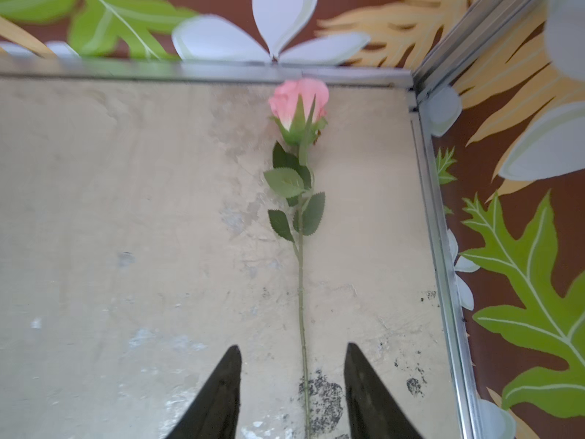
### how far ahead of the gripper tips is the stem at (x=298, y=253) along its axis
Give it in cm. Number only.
16.2

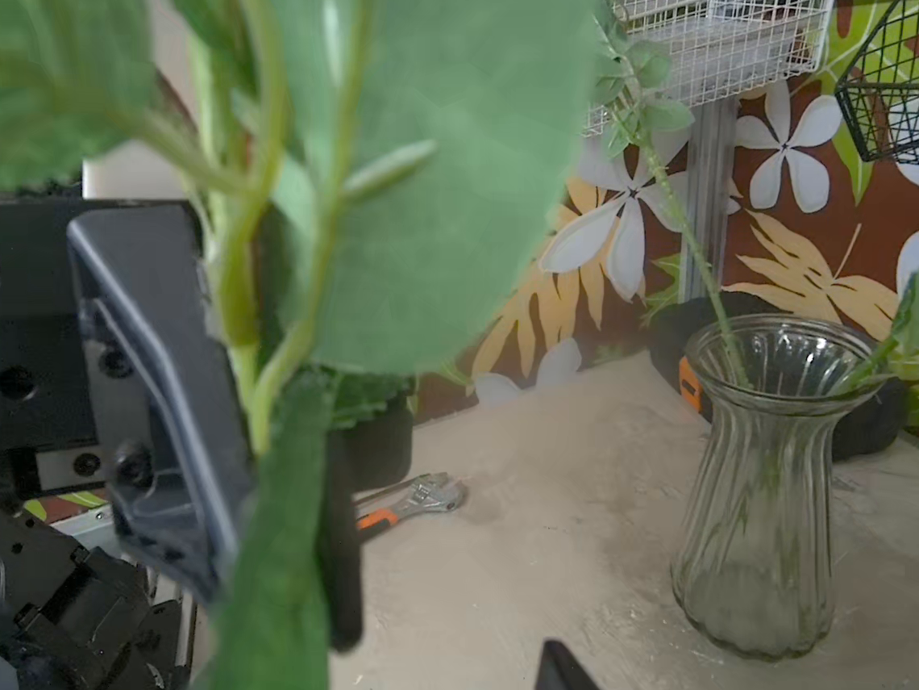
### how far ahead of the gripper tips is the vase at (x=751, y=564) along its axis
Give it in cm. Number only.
20.2

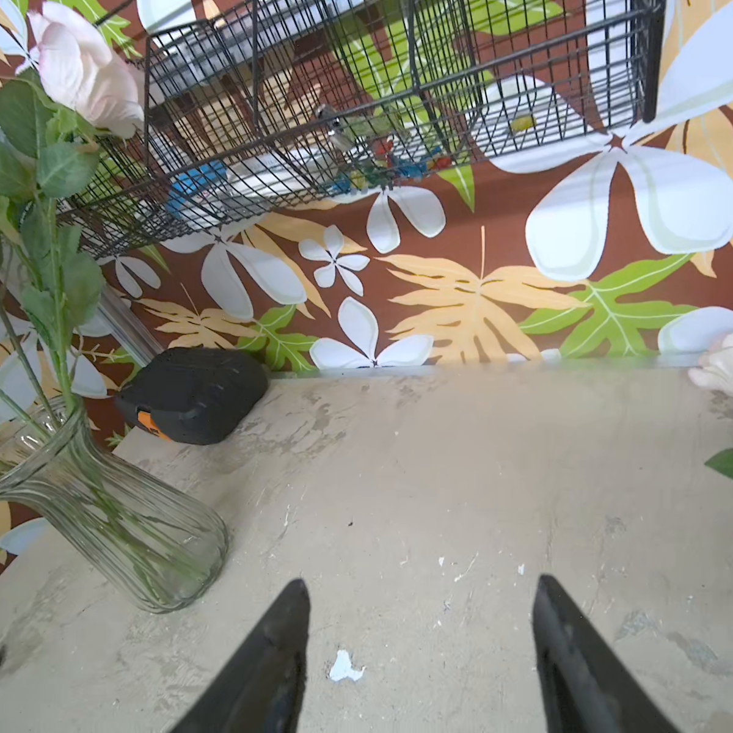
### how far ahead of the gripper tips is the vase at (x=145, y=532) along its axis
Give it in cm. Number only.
21.8

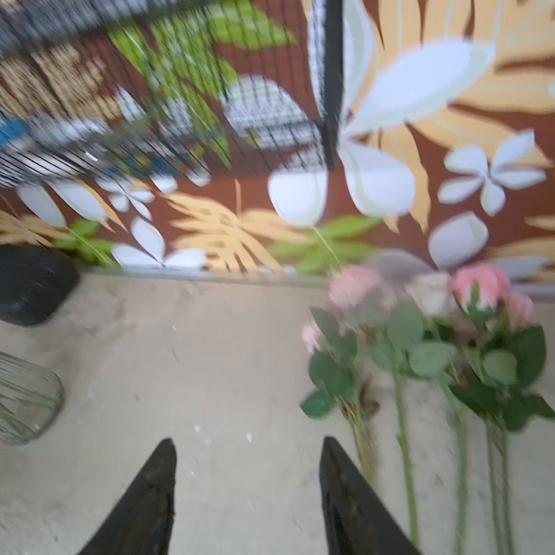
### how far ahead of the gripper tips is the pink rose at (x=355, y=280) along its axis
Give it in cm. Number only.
27.0

